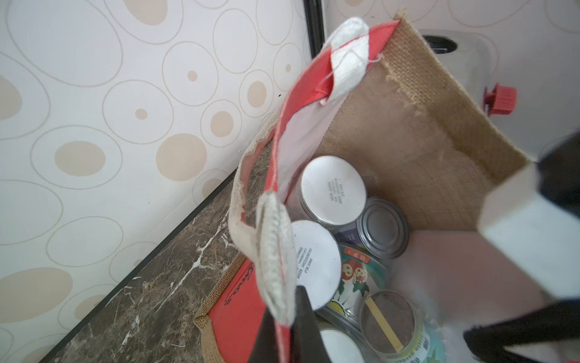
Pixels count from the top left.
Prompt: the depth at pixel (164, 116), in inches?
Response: Approx. 15.0 inches

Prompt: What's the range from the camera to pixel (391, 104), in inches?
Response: Approx. 6.7 inches

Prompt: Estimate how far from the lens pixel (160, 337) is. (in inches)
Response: Approx. 13.7 inches

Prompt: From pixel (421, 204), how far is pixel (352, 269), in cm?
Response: Approx. 10.5 centimeters

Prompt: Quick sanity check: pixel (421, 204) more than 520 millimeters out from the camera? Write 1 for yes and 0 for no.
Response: 0

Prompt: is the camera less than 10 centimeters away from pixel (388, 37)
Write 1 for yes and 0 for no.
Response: 0

